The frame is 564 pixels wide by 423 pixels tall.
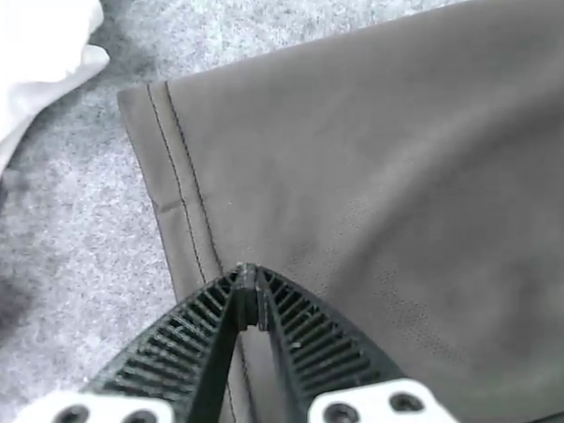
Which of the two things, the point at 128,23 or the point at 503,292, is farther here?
the point at 128,23

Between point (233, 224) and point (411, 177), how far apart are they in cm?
6.5

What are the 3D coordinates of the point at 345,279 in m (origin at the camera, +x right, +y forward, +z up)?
(0.022, 0.144, -0.023)

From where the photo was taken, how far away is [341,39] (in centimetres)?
16.0

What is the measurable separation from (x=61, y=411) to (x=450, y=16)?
0.566 feet

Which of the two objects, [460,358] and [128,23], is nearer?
[460,358]

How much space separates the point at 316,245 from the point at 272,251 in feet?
0.051

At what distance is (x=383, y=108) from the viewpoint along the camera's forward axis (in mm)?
153

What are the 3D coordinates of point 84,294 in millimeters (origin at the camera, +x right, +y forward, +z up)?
(-75, 157, -32)

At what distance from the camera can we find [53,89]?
149 millimetres

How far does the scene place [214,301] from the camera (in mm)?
108

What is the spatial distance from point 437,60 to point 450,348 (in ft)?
0.336

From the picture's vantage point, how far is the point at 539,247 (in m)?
0.146

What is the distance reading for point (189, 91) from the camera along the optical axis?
15.6cm

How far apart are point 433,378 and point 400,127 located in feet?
0.286

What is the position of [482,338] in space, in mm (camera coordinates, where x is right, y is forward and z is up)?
(68, 142, -43)

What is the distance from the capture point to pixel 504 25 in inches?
6.11

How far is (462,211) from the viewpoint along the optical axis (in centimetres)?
14.7

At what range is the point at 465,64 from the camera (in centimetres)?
15.3

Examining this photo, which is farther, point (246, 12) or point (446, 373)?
point (246, 12)

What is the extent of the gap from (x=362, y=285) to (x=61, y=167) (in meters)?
0.125
